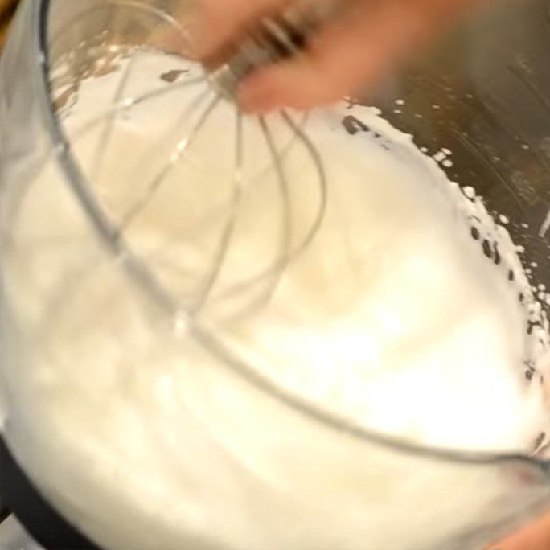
<question>So how far away from us is the wire whisk located at (188, 157) in this picture? No need to be exact.</question>
<answer>0.51 meters</answer>
<question>Is pixel (214, 15) more than 0.9 meters from where the picture was taken? (Y/N)</question>
<answer>N</answer>
<question>distance camera pixel (131, 49)
No need to be exact.</question>
<answer>0.51 meters</answer>
<question>Which is nearest the camera out of pixel (437, 322) and pixel (252, 439)?</question>
<answer>pixel (252, 439)</answer>
<question>Can you measure the wire whisk located at (188, 157) to pixel (252, 439)? No need to be exact.</question>
<answer>0.14 meters</answer>
<question>I want to know how far pixel (214, 15) is from pixel (131, 49). No need to be exact.</question>
<answer>0.10 meters</answer>
